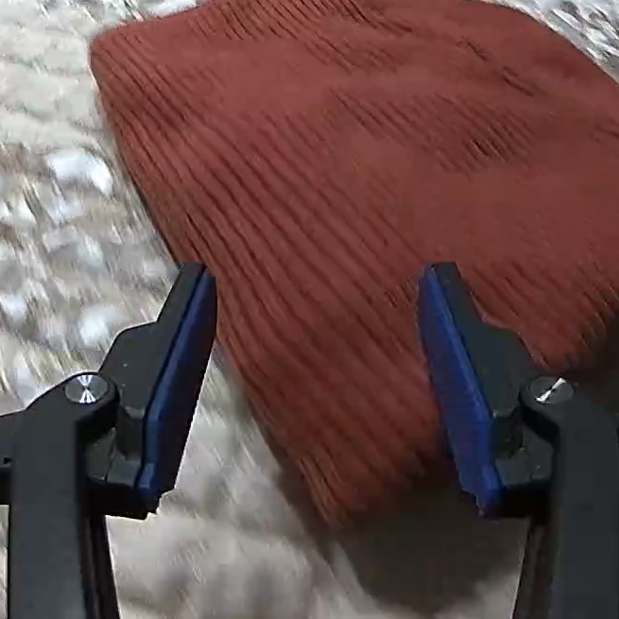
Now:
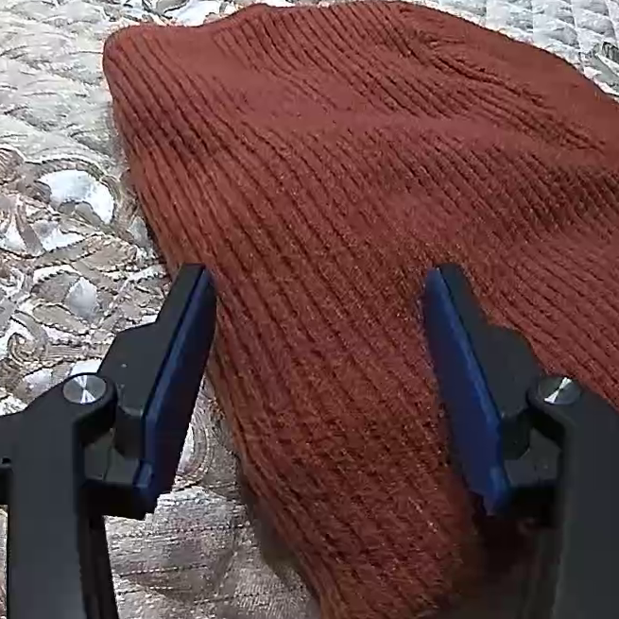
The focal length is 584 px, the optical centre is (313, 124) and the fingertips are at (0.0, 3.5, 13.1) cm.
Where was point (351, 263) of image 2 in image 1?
[316, 201]
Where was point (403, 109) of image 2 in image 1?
[360, 72]
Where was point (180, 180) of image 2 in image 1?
[164, 149]
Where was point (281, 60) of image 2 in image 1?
[249, 39]
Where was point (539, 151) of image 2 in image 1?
[485, 98]
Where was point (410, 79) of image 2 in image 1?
[367, 44]
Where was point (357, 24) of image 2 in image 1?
[317, 1]
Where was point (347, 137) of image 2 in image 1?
[309, 98]
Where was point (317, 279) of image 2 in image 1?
[287, 216]
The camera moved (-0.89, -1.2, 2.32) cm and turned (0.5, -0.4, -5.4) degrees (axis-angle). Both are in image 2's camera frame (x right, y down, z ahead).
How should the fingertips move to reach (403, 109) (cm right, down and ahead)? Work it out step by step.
Same point in image 1: (360, 72)
Lens distortion: small
With the camera's turn undone = (360, 72) rotated by (-0.5, 0.4, 5.4) degrees = (369, 82)
Disparity in x = 369 - 403 = -34 px
Pixels from centre = 369 - 313 = 56 px
Depth = (focal length * move right - pixels from centre * move ahead) / disparity = (584 * (-0.89) - 56 * 2.32) / (-34) = (-519.76 - 129.92) / (-34) = -649.68 / (-34) = 19.1 cm
Right of the camera = (x - centre x) * depth / focal length = (403 - 313) * 19.1 / 584 = 2.9 cm
Down from the camera = (y - centre y) * depth / focal length = (109 - 124) * 19.1 / 584 = -0.5 cm
Offset = (right, down, depth) - fingertips = (2.9, -0.5, 19.1) - (0.0, 3.5, 13.1) = (2.9, -4.0, 6.0) cm
Between the fingers? no
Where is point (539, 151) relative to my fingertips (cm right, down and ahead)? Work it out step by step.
Same point in image 1: (485, 98)
Lens distortion: too large to triangulate
Depth by eye ≈ 16.7 cm
Right of the camera ≈ 6.8 cm
Down from the camera ≈ 0.8 cm
Offset = (right, down, depth) - fingertips = (6.8, 0.8, 16.7) - (0.0, 3.5, 13.1) = (6.8, -2.7, 3.6) cm
Between the fingers? no
